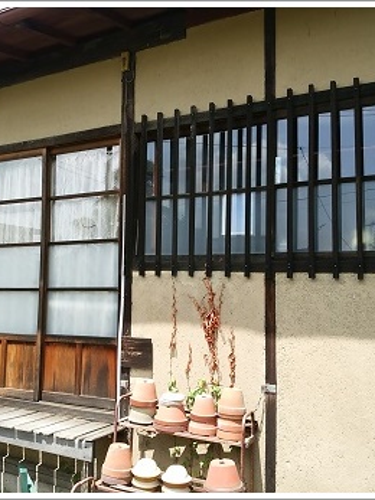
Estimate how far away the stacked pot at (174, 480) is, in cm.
246.3
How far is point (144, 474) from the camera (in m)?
2.482
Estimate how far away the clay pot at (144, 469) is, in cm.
254.7
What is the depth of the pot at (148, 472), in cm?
254.4
